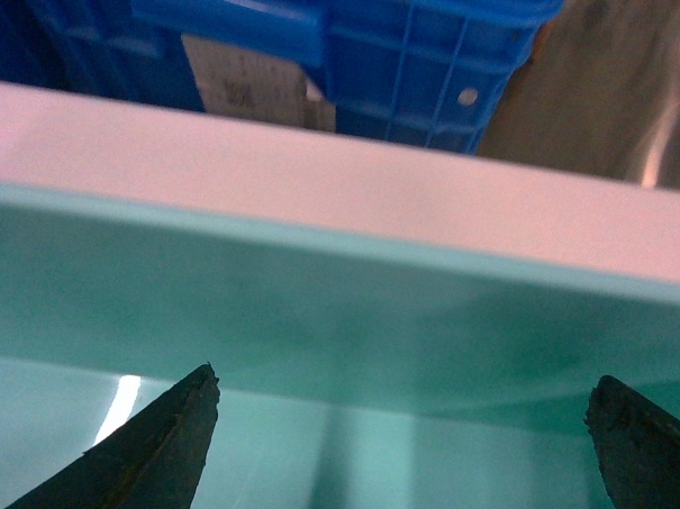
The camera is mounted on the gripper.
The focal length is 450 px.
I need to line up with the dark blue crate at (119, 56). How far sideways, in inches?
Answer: With respect to the gripper tips, the lateral displacement of the dark blue crate at (119, 56) is 6.5 inches left.
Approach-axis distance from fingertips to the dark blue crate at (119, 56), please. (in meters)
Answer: Along where the gripper points, the separation between its tips and the dark blue crate at (119, 56) is 0.235 meters.
